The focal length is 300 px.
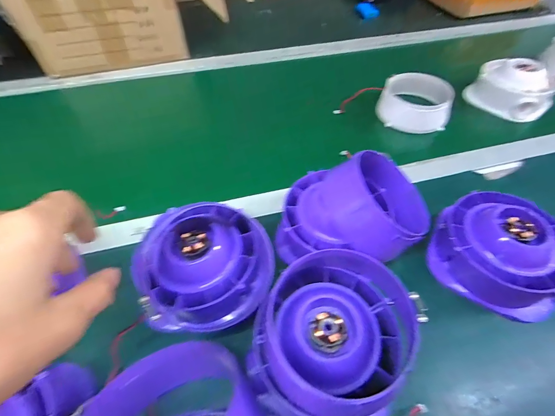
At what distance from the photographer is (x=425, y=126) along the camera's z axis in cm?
50.1

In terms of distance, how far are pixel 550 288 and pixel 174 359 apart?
0.360 meters

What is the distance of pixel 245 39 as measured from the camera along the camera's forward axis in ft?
3.061

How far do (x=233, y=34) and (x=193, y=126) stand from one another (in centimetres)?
38.1

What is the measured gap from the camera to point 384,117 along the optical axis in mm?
541

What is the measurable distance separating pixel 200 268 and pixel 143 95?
22.64 inches

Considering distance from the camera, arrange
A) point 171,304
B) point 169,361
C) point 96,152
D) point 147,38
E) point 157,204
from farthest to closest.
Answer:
point 157,204 > point 96,152 > point 147,38 > point 171,304 > point 169,361

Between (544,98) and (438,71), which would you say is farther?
(438,71)

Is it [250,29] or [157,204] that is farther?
[250,29]

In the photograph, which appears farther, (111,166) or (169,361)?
(111,166)

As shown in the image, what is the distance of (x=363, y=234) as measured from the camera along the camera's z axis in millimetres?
305

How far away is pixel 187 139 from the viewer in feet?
2.553

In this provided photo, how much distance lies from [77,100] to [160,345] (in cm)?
58.5

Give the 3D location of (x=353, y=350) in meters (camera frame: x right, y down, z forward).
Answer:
(0.063, 0.116, 0.243)

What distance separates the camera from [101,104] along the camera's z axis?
0.681 m

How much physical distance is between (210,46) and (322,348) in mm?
978

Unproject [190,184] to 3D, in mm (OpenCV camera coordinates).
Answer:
(-231, -65, 803)

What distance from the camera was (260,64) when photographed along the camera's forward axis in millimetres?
694

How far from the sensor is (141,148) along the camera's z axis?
749 millimetres

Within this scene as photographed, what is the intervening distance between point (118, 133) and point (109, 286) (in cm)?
64.2

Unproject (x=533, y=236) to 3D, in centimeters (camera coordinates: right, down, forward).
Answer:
(26.9, 3.0, 29.7)

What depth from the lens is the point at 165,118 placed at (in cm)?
74.8

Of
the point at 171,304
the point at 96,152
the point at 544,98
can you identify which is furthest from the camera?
the point at 96,152
